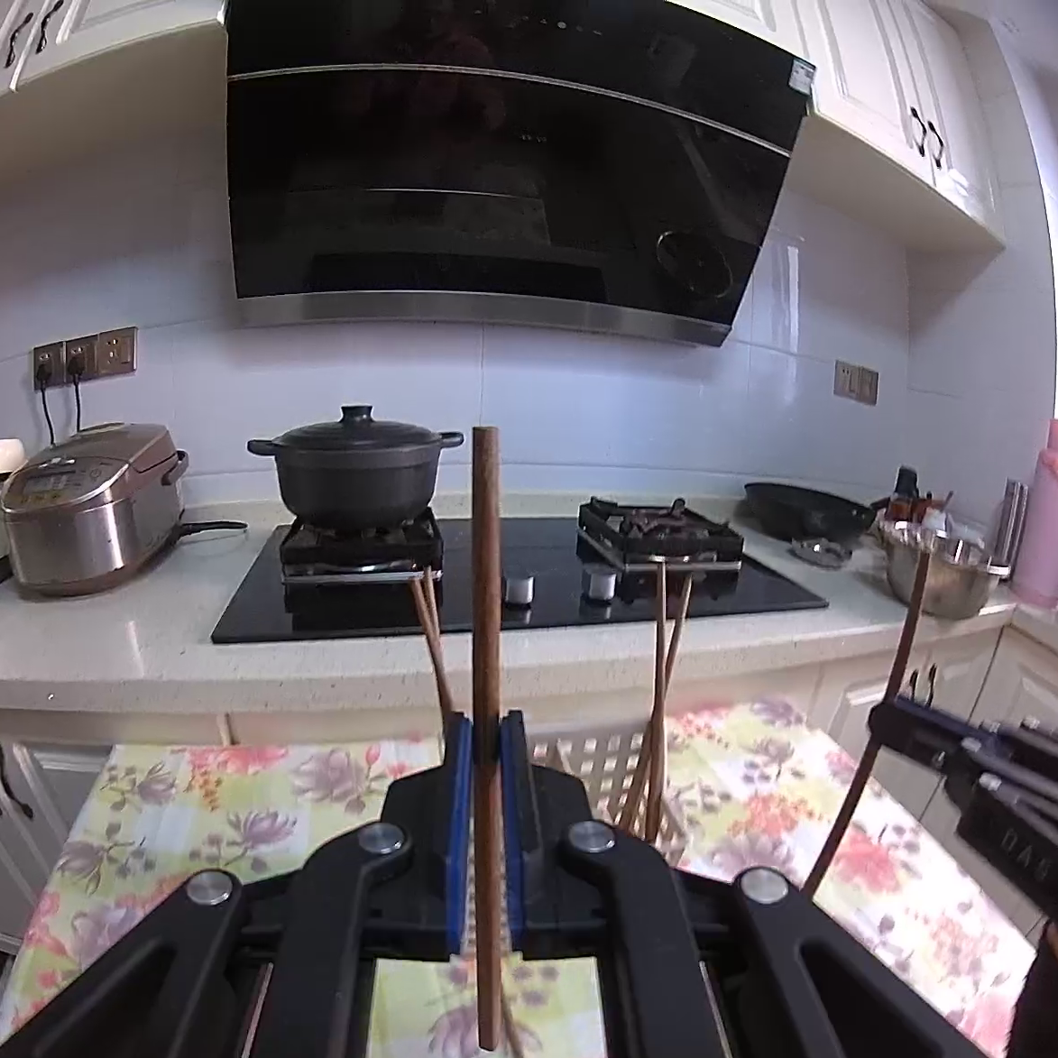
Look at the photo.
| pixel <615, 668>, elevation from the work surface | 3.3 inches |
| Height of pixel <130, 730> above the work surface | 0.9 inches |
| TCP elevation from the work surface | 11.0 inches |
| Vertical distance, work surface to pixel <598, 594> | 4.5 inches |
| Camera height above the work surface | 14.2 inches |
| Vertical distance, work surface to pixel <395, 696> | 2.8 inches |
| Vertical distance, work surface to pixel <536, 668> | 3.6 inches |
